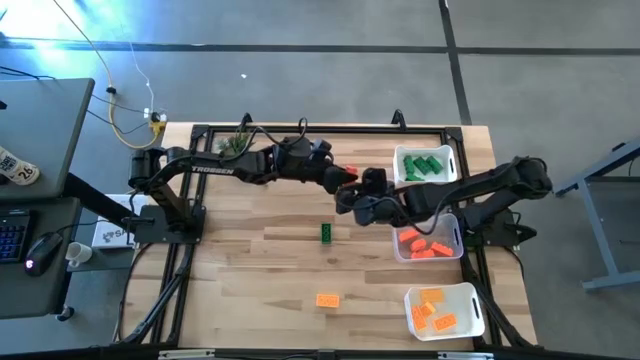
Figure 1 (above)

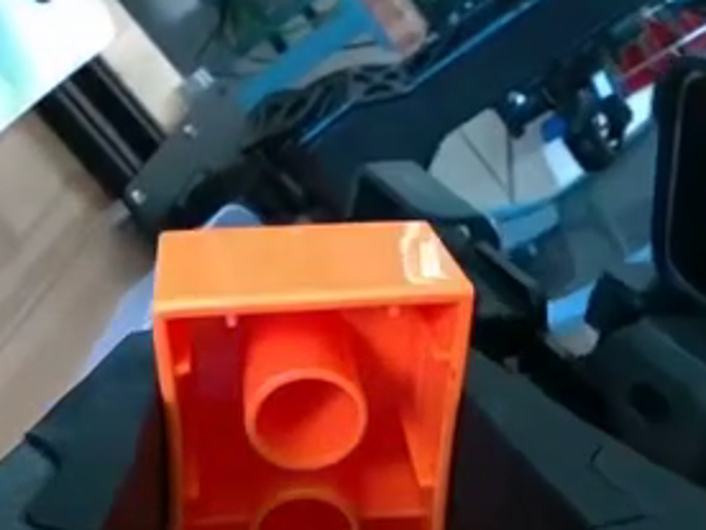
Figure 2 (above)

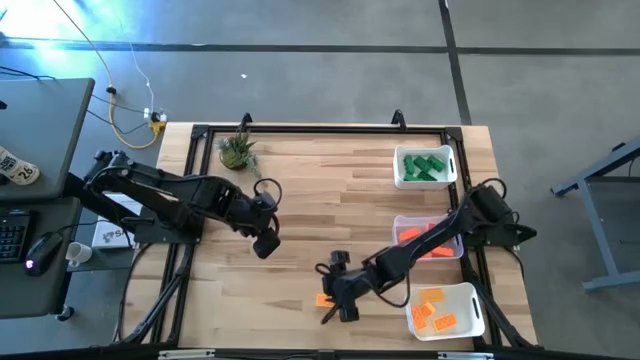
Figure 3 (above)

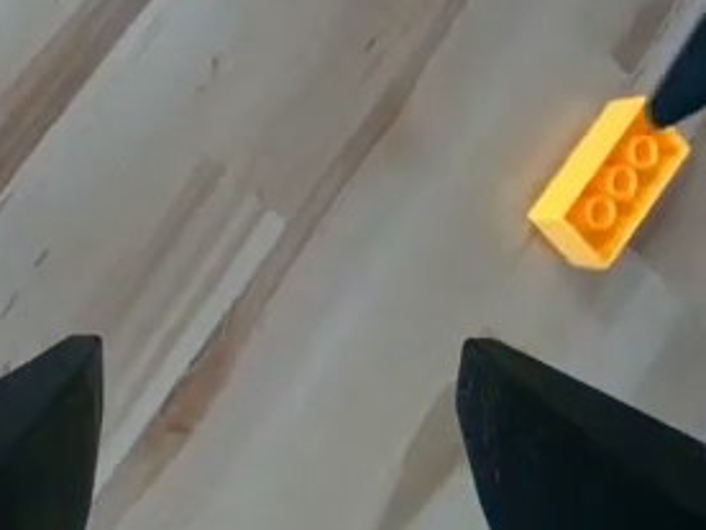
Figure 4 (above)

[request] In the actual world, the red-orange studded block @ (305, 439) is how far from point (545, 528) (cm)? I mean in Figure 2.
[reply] 2.7 cm
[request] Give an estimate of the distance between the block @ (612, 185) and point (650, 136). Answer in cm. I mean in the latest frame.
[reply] 2.7 cm
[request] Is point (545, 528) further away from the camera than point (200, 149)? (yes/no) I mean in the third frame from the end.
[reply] no
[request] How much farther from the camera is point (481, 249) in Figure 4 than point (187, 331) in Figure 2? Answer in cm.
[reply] 25.5 cm
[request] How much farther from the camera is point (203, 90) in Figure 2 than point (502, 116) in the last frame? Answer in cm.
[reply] 28.1 cm
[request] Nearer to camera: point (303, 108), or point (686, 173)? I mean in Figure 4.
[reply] point (303, 108)
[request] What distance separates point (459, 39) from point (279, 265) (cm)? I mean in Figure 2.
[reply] 40.0 cm
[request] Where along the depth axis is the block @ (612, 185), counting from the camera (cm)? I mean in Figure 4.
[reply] 34.7 cm
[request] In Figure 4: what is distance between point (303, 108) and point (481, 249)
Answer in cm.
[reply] 9.5 cm
